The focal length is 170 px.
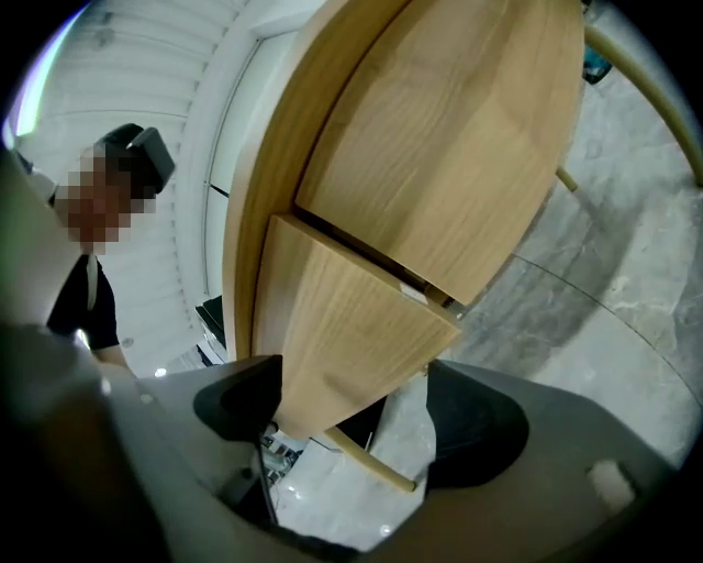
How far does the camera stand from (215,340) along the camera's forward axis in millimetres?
647

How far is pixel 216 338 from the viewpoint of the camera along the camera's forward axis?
0.627m

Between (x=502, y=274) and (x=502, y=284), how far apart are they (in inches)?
2.35

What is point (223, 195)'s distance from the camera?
54.49 inches

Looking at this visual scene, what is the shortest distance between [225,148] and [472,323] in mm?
2428

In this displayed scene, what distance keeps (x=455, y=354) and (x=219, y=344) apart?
41.49 inches

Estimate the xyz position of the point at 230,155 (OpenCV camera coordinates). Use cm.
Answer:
(-121.8, -121.9, 119.7)

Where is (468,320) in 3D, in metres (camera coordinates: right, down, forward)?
(0.506, 0.185, 0.633)

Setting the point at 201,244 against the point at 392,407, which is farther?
the point at 201,244

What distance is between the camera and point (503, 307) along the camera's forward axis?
0.454 m

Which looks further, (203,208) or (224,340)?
(203,208)

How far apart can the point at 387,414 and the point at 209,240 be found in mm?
2598

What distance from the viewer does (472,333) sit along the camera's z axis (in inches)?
21.48

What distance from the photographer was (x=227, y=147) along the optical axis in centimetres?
117.6

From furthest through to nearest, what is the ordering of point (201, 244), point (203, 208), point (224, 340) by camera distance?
point (201, 244)
point (203, 208)
point (224, 340)

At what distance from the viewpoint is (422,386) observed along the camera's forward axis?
568mm

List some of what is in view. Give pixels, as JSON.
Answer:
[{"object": "thin wooden leg", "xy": [368, 463]}]

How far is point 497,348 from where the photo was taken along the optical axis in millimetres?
381
